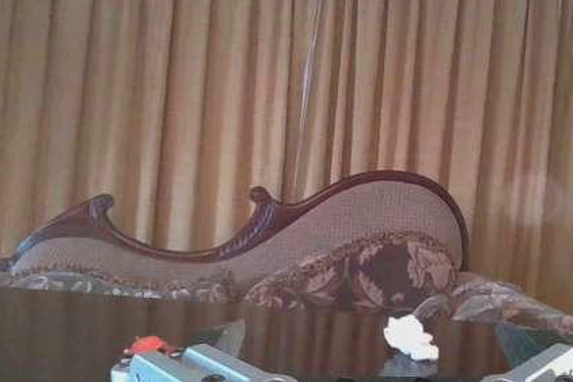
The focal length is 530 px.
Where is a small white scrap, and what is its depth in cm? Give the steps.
Location: (403, 333)
Opposite edges: (389, 323), (437, 351)
Size in pixels = √((437 - 389)² + (351 - 323)²) = 56 px
Actual size ≈ 6.6 cm
Depth = focal length · actual size / size in pixels = 530 · 6.6 / 56 = 62.5 cm
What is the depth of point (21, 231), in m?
2.386
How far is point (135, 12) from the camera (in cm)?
239.2
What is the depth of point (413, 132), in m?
2.581
